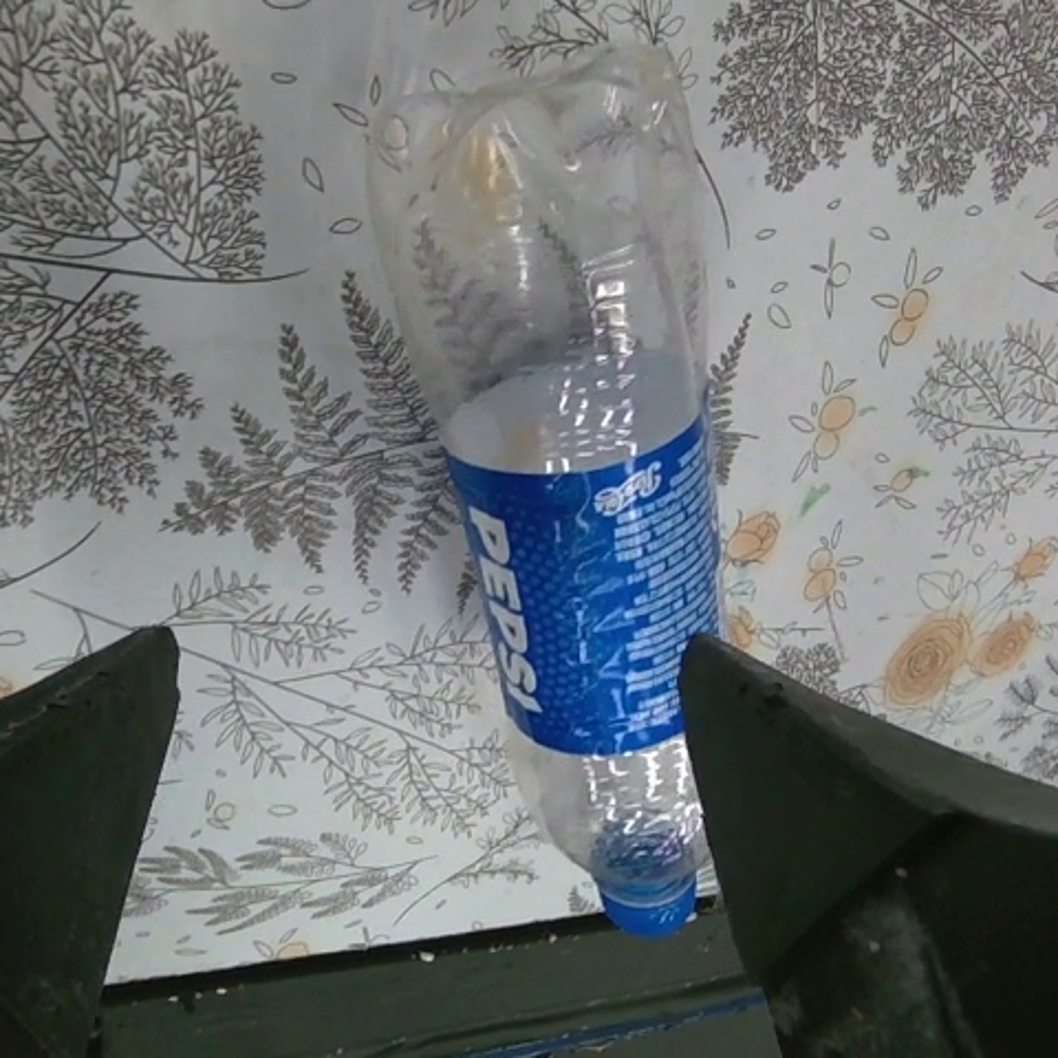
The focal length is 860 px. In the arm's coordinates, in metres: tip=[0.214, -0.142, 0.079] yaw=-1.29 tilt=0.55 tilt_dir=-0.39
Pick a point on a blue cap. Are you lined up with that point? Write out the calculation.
Blue cap: pixel (642, 920)
Going straight down, the gripper lands at: (323, 501)
Offset right in the image: about 0.079 m
Offset up in the image: about -0.127 m
Image right, in the arm's axes = (cos(yaw), sin(yaw)) = (cos(-1.29), sin(-1.29)) = (0.277, -0.961)
Image up, in the arm's axes = (-sin(yaw), cos(yaw)) = (0.961, 0.277)
Move = offset right * image right + offset up * image up = 0.079 * (0.277, -0.961) + (-0.127) * (0.961, 0.277) = (-0.100, -0.111) m
Target = tip + move = (0.214, -0.142) + (-0.100, -0.111) = (0.114, -0.253) m
Length of the move = sqrt((-0.100)^2 + (-0.111)^2) = 0.149 m
Lined up (within 0.02 m)? 0.149 >= 0.02, so no
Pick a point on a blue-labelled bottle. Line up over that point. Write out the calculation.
Blue-labelled bottle: pixel (534, 199)
Going straight down, the gripper lands at: (323, 501)
Offset right in the image: about 0.051 m
Offset up in the image: about 0.069 m
Image right, in the arm's axes = (cos(yaw), sin(yaw)) = (cos(-1.29), sin(-1.29)) = (0.277, -0.961)
Image up, in the arm's axes = (-sin(yaw), cos(yaw)) = (0.961, 0.277)
Move = offset right * image right + offset up * image up = 0.051 * (0.277, -0.961) + 0.069 * (0.961, 0.277) = (0.080, -0.030) m
Target = tip + move = (0.214, -0.142) + (0.080, -0.030) = (0.294, -0.172) m
Length of the move = sqrt(0.080^2 + (-0.030)^2) = 0.085 m
Lined up already (within 0.02 m)? 0.085 >= 0.02, so no
